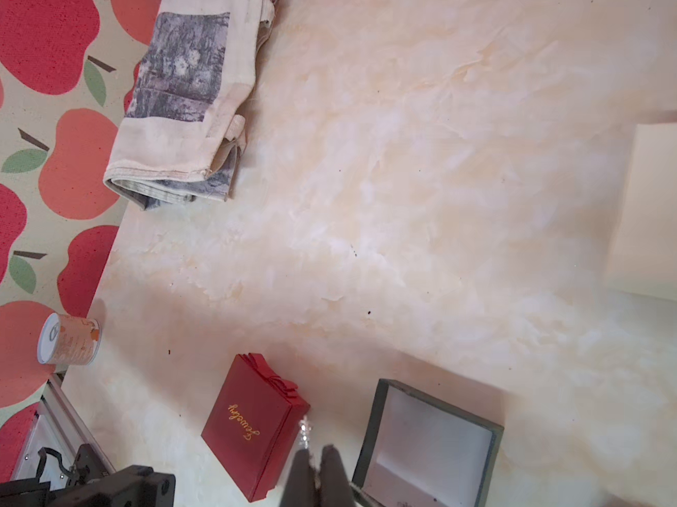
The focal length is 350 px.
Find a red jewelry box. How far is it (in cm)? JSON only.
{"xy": [251, 423], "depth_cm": 30.8}
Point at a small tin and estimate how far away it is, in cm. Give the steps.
Pixel: (70, 337)
Opposite edges: (39, 337), (99, 345)
Span in the image = √((99 - 39)² + (345 - 337)²) = 61 px
True span ≈ 9.3 cm
Distance from the camera = focal length × true span / span in the image = 350 × 9.3 / 61 = 53.4 cm
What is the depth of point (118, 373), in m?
0.52
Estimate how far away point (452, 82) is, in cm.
31.4
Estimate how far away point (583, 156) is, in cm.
24.1
